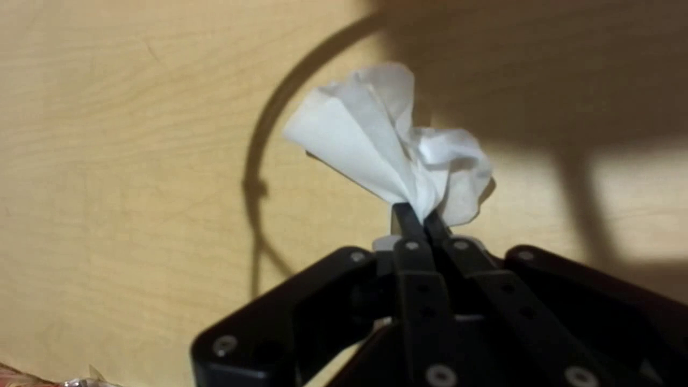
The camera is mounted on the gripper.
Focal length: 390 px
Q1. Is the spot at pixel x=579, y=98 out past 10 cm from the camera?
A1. yes

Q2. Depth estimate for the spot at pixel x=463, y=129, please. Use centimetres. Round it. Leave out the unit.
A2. 16

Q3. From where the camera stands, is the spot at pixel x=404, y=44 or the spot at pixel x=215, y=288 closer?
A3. spot at pixel x=404, y=44

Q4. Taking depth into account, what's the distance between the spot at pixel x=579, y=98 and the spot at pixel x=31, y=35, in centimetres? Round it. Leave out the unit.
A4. 40

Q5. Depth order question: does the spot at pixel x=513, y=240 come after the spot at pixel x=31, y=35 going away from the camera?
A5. no

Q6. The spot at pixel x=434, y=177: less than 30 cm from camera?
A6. yes

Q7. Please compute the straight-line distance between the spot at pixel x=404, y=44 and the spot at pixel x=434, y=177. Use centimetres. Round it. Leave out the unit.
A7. 7

